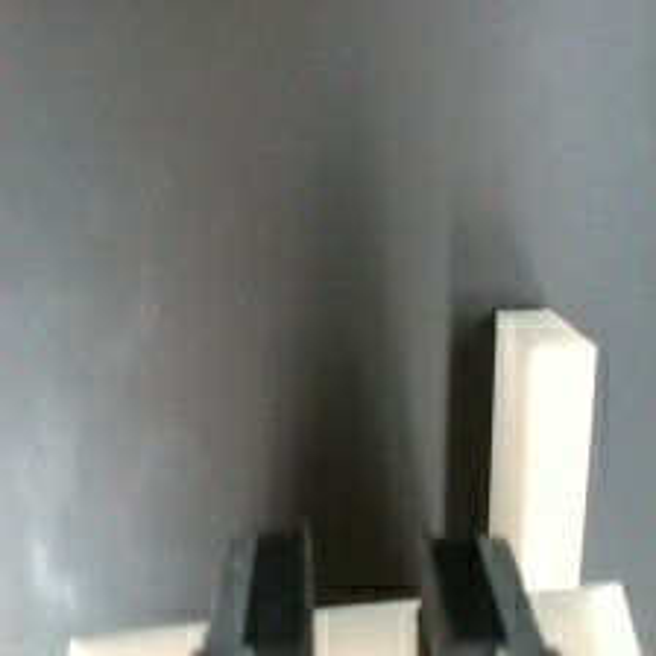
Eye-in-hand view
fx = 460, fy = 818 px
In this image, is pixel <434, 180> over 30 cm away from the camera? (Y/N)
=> N.
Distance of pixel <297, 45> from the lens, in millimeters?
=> 160 mm.
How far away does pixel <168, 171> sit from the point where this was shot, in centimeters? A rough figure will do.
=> 16 cm.
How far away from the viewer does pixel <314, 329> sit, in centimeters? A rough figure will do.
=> 17 cm.
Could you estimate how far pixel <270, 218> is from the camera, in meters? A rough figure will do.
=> 0.17 m.
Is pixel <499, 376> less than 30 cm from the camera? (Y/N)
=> Y.
